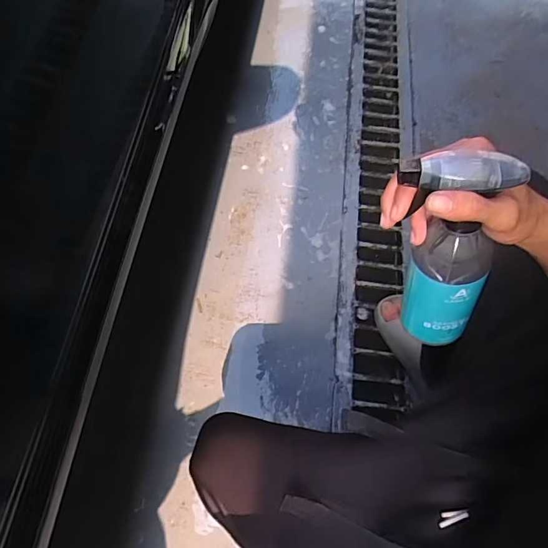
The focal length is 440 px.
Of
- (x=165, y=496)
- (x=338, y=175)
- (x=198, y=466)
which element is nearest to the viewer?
(x=198, y=466)

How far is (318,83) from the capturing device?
1257 mm

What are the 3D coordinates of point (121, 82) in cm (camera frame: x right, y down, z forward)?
(-46.2, -57.9, 133.5)

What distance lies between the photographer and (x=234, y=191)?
1.073 metres

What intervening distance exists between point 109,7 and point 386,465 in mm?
1267

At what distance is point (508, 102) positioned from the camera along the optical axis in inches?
49.20

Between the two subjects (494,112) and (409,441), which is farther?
(494,112)

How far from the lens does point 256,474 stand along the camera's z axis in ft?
1.796

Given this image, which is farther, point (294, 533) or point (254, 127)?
point (254, 127)

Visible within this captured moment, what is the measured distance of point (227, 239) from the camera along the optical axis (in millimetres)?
1012

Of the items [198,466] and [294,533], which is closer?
[294,533]

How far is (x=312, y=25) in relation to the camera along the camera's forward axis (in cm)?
144.6

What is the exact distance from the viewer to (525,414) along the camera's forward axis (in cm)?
47.0

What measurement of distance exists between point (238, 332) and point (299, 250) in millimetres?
241

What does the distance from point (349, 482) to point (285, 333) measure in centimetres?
41.8

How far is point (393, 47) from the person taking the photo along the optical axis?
1368 mm

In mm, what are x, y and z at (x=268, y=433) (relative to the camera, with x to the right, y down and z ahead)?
(-7, 212, 586)

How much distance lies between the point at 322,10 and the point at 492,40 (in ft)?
1.811

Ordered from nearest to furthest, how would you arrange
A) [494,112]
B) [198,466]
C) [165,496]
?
[198,466] → [165,496] → [494,112]

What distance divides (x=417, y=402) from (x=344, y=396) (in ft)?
0.467

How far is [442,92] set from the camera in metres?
1.271

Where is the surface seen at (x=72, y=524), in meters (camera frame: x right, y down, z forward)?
(-0.326, 0.405, 0.713)

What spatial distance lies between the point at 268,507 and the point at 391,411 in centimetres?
39.4
